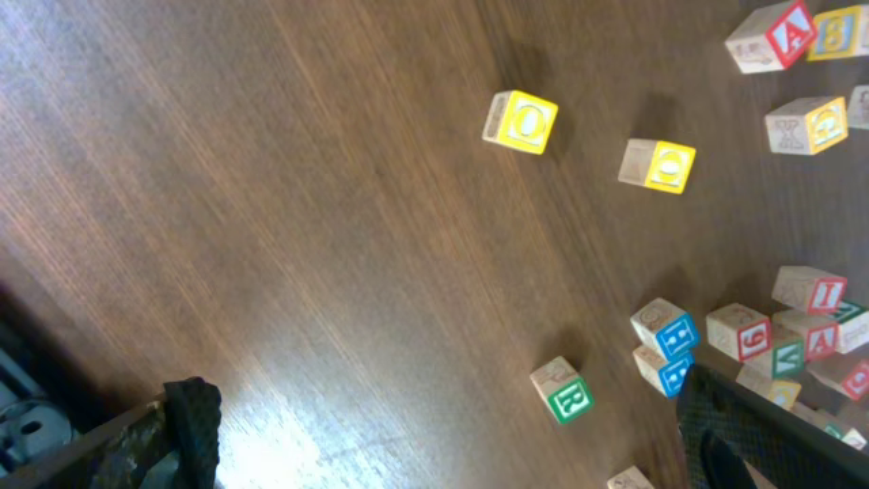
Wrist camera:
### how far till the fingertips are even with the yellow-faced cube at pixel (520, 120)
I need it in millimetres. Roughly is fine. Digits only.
193

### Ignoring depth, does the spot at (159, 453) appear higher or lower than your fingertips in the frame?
lower

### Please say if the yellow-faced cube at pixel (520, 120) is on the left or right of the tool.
right

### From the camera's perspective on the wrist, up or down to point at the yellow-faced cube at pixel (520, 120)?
up

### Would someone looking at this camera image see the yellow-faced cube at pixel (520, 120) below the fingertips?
no

